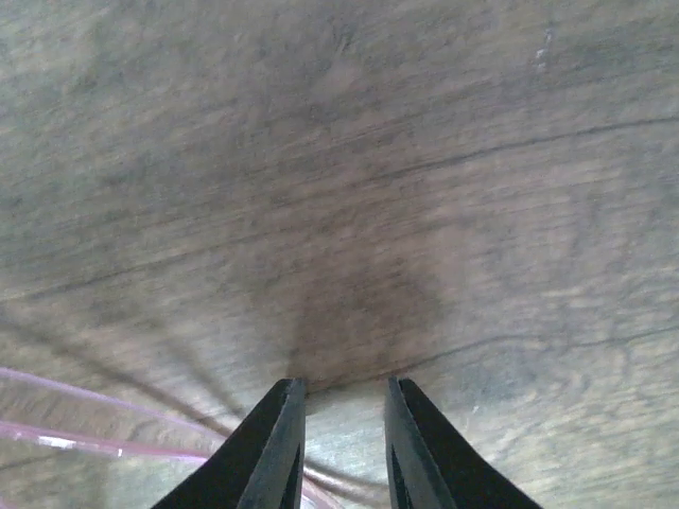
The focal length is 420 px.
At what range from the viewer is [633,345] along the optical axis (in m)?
0.093

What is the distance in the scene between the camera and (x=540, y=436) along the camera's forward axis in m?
0.098

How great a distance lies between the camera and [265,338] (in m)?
0.095

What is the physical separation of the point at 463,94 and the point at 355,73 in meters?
0.022

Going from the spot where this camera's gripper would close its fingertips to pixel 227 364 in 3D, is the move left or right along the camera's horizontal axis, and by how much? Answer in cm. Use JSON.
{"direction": "left", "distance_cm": 2.7}

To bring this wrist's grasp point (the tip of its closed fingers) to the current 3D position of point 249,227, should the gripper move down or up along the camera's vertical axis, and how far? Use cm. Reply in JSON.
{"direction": "up", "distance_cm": 4.0}

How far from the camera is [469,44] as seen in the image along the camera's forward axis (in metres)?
0.083

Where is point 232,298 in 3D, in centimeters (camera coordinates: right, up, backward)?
(-2.4, -1.0, -9.3)

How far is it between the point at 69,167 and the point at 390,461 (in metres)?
0.095

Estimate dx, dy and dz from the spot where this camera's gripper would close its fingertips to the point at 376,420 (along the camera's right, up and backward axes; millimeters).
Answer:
(8, -5, -3)

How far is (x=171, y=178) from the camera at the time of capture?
89 millimetres

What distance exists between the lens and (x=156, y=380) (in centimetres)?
9.8

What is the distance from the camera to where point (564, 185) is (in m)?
0.087

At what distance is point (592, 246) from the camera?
89mm

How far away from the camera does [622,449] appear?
0.098m

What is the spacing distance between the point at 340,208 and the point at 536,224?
0.043 meters

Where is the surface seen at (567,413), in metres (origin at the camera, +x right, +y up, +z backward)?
(0.054, -0.037, -0.097)

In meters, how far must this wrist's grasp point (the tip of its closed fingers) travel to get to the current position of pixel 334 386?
0.004

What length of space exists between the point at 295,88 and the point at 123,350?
71mm

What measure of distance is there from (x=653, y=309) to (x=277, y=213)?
0.086m

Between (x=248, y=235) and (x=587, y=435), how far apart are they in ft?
0.302

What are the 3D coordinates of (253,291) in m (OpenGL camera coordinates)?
(-0.019, -0.008, -0.093)
